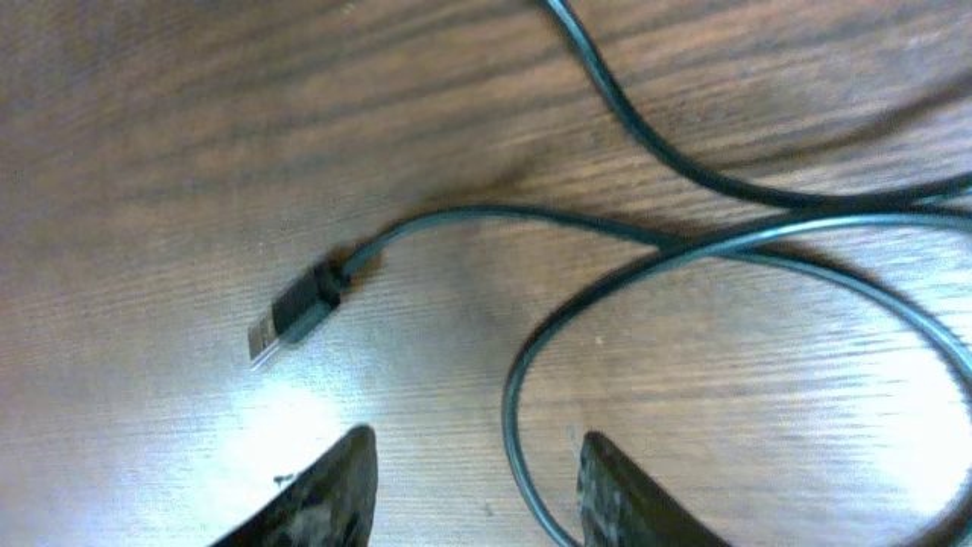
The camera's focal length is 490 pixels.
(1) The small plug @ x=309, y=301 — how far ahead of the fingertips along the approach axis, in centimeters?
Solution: 3.5 centimeters
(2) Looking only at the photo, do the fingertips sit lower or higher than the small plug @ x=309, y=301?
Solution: lower
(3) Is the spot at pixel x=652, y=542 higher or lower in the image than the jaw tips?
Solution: lower
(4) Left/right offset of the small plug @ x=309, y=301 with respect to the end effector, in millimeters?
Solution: 42 millimeters to the left
